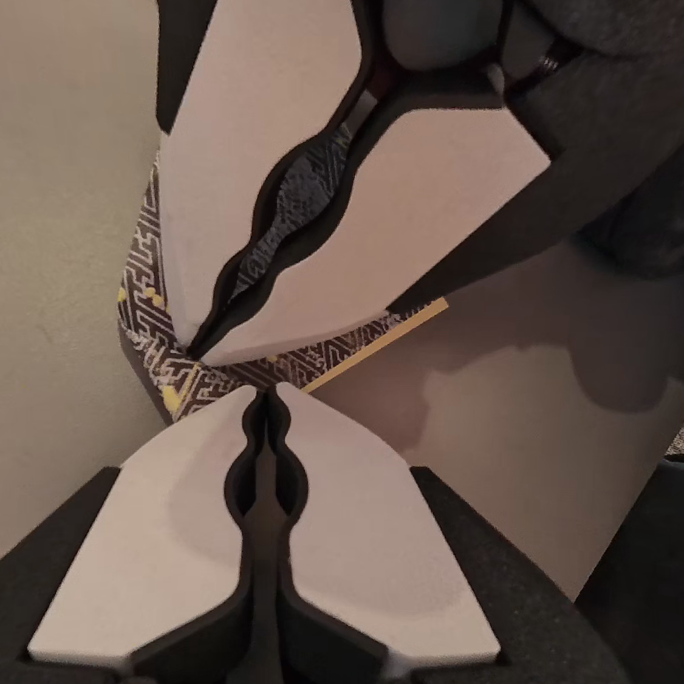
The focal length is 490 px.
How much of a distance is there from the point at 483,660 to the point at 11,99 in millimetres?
174

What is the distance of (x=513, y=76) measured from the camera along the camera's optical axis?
0.302 feet

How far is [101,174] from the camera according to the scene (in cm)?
14.4

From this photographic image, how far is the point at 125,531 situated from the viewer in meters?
0.072

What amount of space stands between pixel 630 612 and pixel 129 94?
0.239 meters

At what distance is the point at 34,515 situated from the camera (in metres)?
0.108

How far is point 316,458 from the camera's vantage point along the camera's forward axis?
0.095 metres

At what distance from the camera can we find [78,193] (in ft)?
0.457

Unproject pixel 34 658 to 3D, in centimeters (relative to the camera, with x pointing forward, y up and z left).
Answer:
(5.1, -4.0, 3.9)

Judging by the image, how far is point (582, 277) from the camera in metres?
0.231

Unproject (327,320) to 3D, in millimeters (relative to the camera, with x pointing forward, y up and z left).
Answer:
(118, 4, 5)

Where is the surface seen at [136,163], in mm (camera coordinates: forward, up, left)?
(151, 52, 64)

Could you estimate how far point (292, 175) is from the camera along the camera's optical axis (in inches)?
6.65

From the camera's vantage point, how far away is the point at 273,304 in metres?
0.116
